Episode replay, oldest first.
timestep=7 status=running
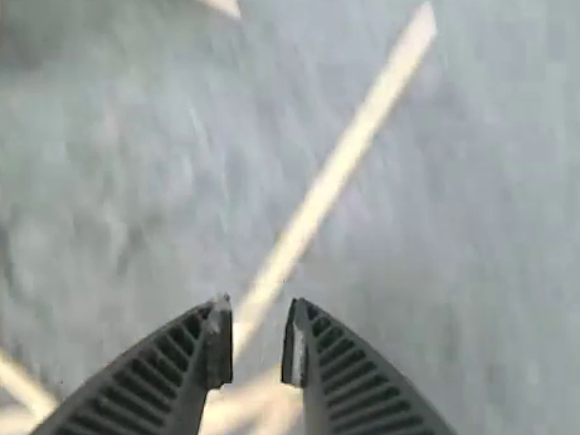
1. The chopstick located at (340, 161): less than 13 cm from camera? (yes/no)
No.
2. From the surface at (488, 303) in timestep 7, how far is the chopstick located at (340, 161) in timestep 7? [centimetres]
8.9 cm.
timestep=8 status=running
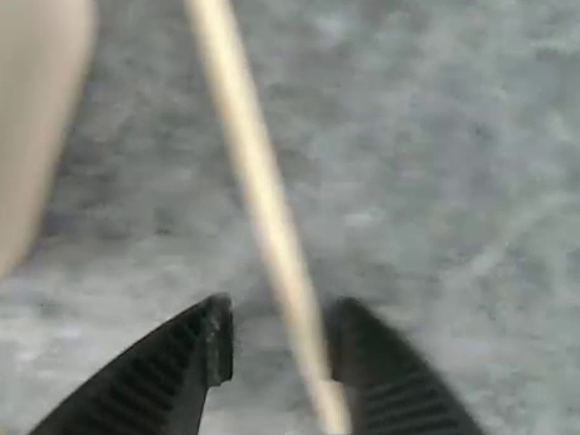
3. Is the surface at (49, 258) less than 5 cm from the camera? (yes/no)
No.
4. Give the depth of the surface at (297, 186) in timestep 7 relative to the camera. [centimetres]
23.9 cm.
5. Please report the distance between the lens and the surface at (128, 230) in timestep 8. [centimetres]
10.6 cm.
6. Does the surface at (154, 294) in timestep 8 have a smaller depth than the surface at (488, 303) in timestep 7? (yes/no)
Yes.
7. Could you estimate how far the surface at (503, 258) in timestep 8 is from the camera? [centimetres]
11.3 cm.
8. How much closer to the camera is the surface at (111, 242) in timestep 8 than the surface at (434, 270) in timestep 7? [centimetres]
13.9 cm.
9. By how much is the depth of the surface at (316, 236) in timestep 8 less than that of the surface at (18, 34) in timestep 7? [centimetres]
11.7 cm.
